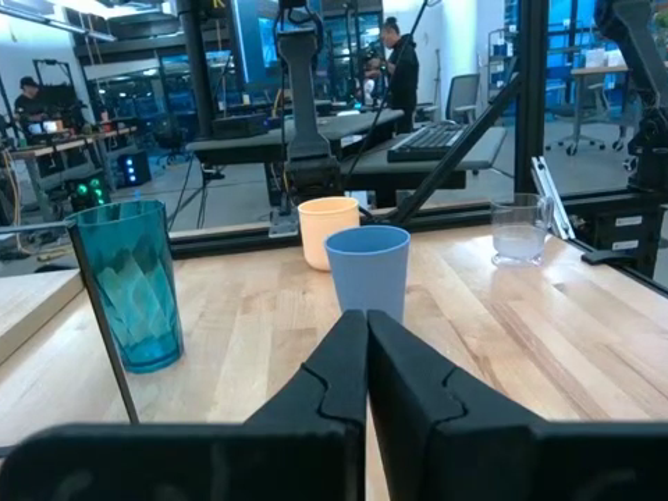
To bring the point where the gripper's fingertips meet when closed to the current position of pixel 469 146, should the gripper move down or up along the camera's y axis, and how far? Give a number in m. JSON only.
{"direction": "up", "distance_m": 0.188}

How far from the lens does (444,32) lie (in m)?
4.99

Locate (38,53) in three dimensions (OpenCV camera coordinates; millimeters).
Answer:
(-3272, -2178, 4875)

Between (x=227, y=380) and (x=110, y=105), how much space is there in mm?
5641

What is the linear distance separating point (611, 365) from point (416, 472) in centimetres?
39.1

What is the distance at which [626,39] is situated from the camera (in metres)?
0.76

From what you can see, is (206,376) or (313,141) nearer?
(206,376)

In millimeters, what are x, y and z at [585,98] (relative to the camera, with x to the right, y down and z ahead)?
(2850, -1731, 5149)

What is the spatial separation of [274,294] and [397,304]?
0.21 metres

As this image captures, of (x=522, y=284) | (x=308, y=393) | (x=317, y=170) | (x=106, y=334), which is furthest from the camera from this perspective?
(x=317, y=170)

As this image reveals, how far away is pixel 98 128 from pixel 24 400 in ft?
17.80

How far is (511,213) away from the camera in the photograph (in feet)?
1.95

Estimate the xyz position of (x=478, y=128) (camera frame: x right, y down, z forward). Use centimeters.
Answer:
(23.2, -19.6, 73.0)

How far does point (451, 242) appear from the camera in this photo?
703 mm

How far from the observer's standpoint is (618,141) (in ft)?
15.94

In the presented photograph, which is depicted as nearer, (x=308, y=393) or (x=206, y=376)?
(x=308, y=393)

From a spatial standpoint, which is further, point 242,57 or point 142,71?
point 142,71

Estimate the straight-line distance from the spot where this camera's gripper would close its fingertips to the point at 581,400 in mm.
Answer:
311

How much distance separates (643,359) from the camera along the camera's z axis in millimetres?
384

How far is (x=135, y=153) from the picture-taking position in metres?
5.30

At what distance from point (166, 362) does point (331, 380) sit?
0.42 m

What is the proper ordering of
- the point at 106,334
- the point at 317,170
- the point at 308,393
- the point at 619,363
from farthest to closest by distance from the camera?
the point at 317,170 > the point at 619,363 > the point at 106,334 > the point at 308,393

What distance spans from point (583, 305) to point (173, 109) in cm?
545.7

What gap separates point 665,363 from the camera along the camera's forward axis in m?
0.38

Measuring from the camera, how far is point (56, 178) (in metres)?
4.56

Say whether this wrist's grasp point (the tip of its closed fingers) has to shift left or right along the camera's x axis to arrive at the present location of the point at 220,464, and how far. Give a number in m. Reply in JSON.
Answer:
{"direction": "left", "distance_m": 0.017}

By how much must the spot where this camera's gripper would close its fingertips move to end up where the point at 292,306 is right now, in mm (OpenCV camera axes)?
(-58, 49, 439)
